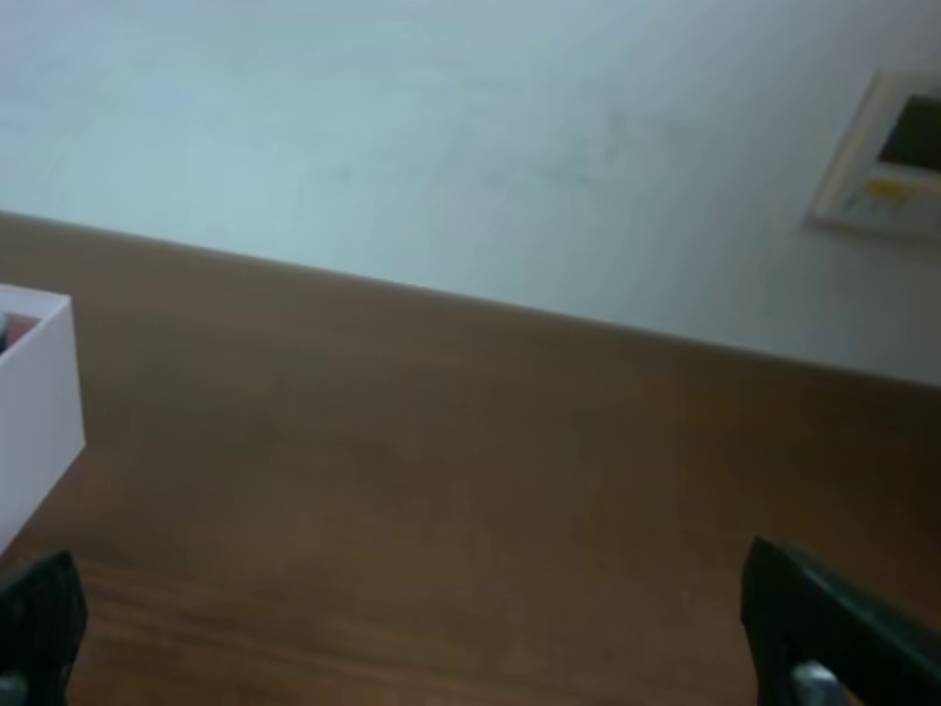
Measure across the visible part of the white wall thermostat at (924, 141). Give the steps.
Actual span ≈ 13.6 cm
Opposite edges: (908, 236), (935, 78)
Span in pixels = √((935 - 908)² + (236 - 78)²) = 160 px
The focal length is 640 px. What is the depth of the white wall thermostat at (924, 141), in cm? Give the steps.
Depth = focal length · actual span / span in pixels = 640 · 13.6 / 160 = 54.4 cm
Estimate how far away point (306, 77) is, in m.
0.56
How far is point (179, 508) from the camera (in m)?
0.33
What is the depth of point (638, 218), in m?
0.60
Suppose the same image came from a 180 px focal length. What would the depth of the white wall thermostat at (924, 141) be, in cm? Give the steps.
Depth = focal length · actual span / span in pixels = 180 · 13.6 / 160 = 15.3 cm
